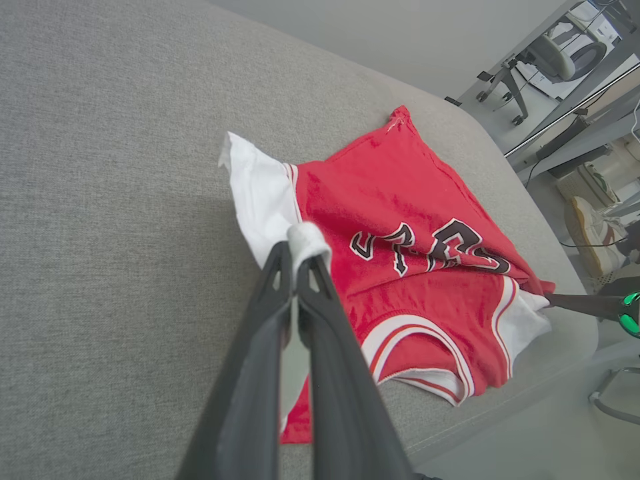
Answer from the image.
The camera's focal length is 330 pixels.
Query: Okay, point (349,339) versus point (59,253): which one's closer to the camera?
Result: point (349,339)
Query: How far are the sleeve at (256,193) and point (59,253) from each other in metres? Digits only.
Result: 0.113
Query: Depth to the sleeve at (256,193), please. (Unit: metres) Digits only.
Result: 0.158
